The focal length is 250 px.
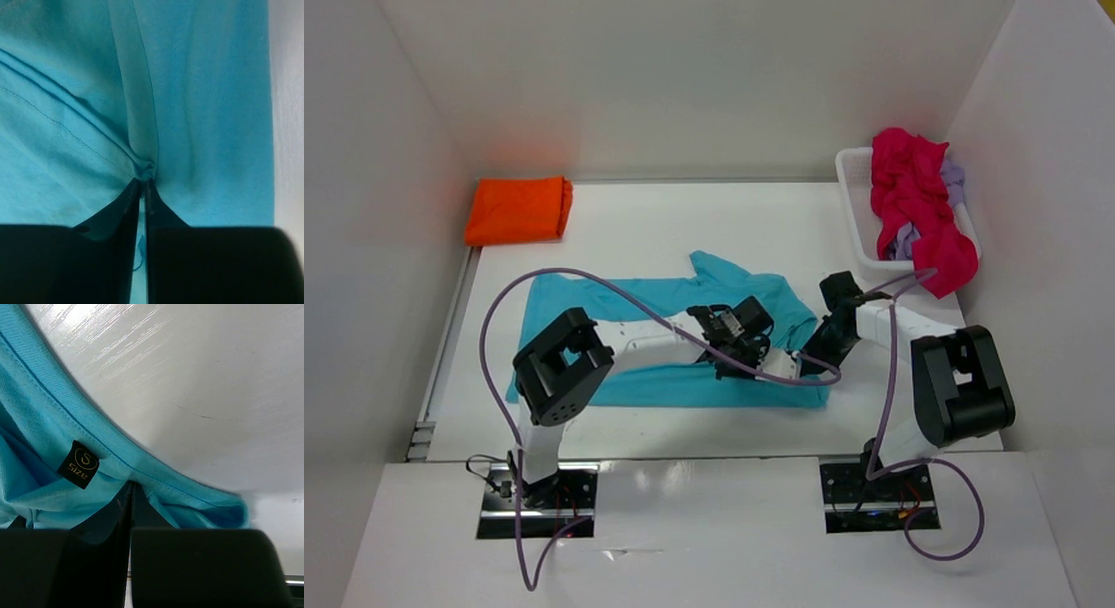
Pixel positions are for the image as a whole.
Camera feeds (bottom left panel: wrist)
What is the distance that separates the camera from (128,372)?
87 mm

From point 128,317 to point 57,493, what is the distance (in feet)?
0.367

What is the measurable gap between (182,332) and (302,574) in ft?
0.730

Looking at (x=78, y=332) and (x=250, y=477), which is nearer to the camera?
(x=78, y=332)

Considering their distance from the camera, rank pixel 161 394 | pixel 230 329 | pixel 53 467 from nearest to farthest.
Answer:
1. pixel 230 329
2. pixel 161 394
3. pixel 53 467

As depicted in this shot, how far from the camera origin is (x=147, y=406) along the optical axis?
0.098 metres

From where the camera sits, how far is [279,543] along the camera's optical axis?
0.171 m

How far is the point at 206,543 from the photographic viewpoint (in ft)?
0.109

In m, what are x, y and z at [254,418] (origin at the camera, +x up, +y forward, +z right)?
(0.014, 0.093, 0.038)

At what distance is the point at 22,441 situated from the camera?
0.131m

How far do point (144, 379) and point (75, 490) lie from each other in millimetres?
92

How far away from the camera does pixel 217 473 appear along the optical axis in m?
0.123

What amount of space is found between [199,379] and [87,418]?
0.051m

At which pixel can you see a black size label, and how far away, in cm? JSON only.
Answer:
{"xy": [78, 464], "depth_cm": 12.1}

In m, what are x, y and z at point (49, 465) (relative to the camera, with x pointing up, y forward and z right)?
(-0.005, 0.140, -0.059)

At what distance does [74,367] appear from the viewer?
0.296 ft

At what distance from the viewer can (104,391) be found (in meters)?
0.096

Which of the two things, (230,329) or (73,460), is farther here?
(73,460)
